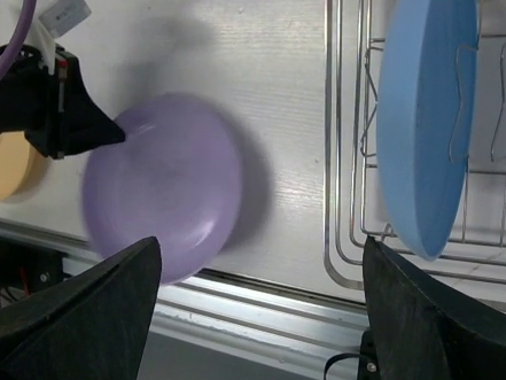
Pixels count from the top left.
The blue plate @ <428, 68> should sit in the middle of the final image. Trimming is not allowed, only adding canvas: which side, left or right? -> right
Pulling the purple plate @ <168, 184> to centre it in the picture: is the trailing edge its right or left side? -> left
